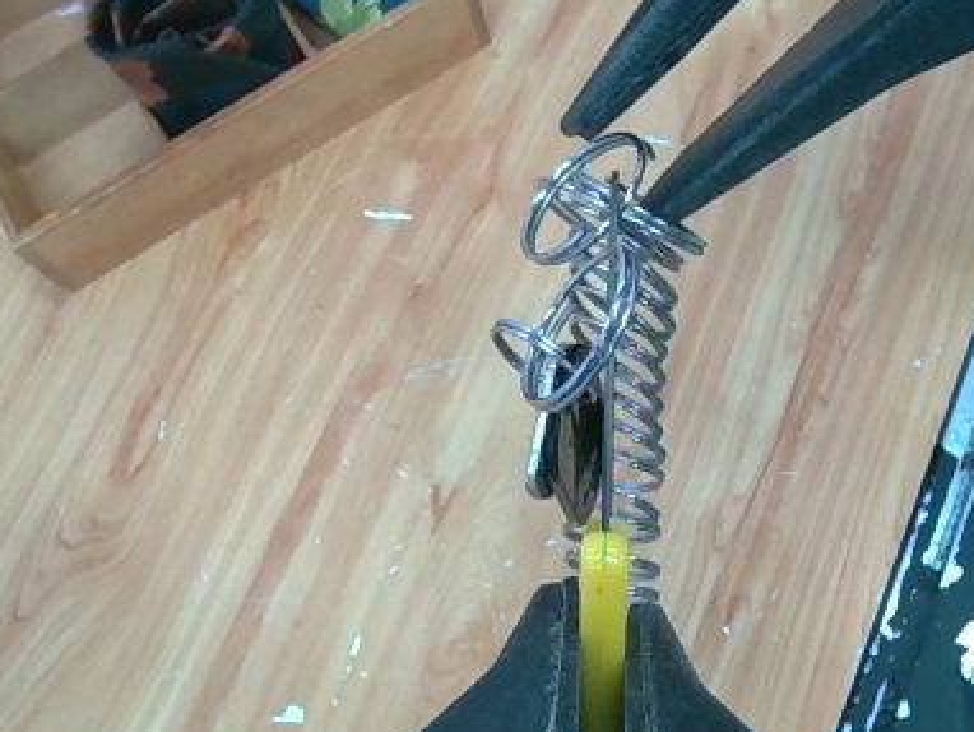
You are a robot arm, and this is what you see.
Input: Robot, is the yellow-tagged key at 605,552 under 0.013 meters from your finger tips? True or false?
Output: False.
